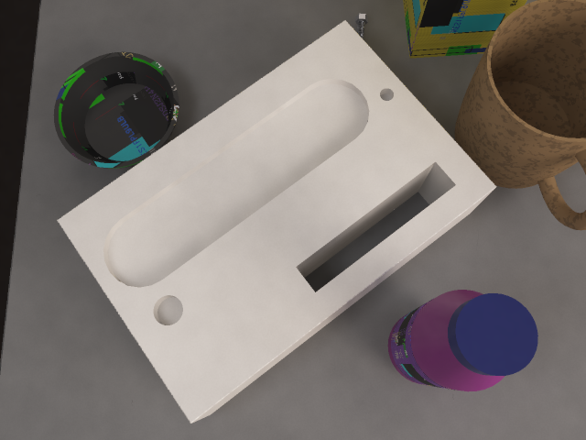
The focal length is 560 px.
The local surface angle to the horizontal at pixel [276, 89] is 0°.
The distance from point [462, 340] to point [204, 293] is 5.8 inches.
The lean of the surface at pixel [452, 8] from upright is 0°.
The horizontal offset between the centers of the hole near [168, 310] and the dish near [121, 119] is 5.6 inches.
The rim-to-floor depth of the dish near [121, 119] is 0.8 inches.
